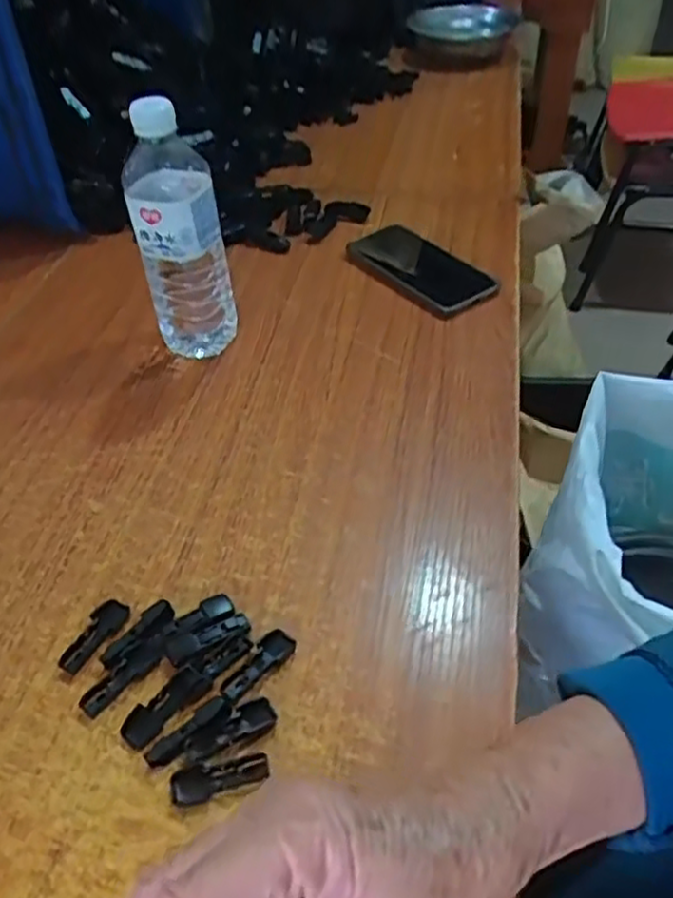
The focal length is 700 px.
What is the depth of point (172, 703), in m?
0.396
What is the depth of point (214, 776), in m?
0.371
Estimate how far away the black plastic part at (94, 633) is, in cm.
44.2
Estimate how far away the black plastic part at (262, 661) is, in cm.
42.1
